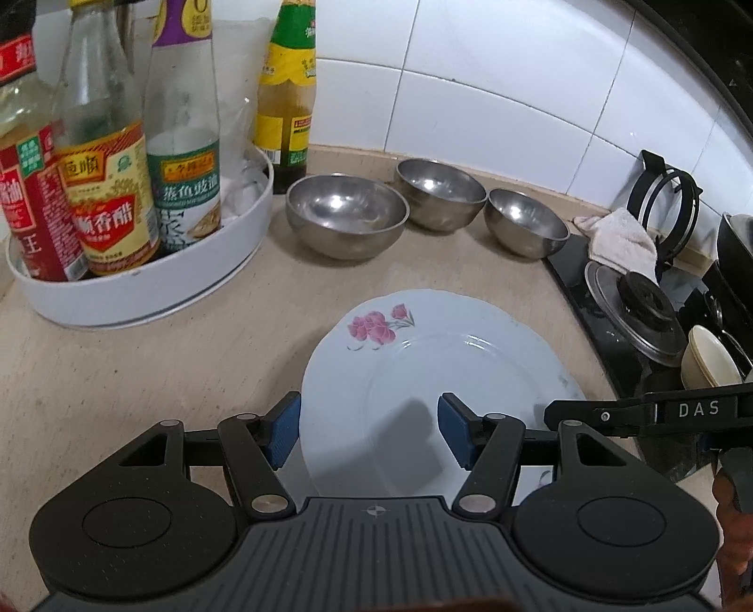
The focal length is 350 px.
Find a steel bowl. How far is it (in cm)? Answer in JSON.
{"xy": [346, 217], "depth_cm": 33.6}
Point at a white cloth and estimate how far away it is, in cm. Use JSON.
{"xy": [620, 243], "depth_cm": 46.9}
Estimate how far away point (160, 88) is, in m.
0.16
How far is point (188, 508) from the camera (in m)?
0.06
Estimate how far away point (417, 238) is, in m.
0.38
